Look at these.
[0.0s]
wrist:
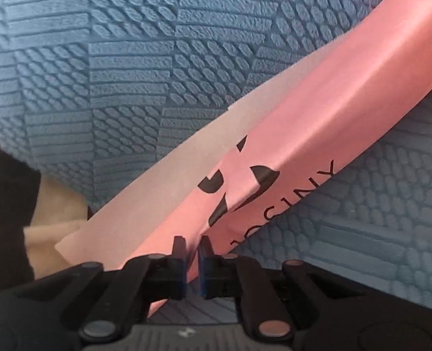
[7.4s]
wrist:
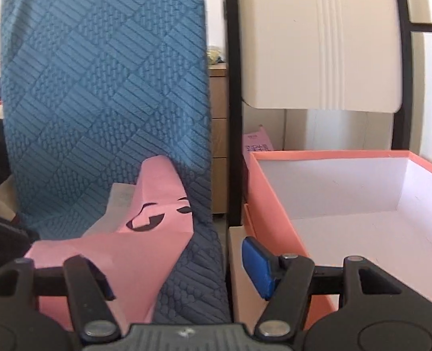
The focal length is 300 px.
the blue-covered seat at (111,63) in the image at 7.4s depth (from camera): 15.9in.
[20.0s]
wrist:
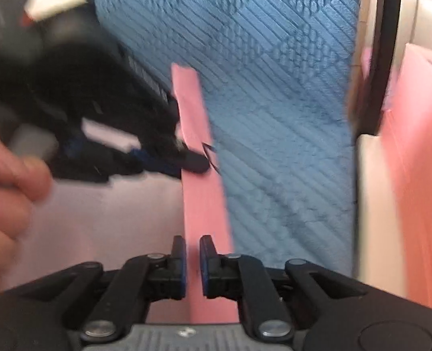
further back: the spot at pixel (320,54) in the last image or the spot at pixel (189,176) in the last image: The spot at pixel (320,54) in the last image.
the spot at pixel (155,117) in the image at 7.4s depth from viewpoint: 17.0in.
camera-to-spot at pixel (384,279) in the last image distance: 7.2in.
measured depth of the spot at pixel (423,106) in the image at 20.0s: 8.0in.
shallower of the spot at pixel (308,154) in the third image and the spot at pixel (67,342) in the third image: The spot at pixel (67,342) in the third image.
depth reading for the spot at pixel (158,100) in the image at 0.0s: 9.7in.
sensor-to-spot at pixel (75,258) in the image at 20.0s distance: 8.3in.
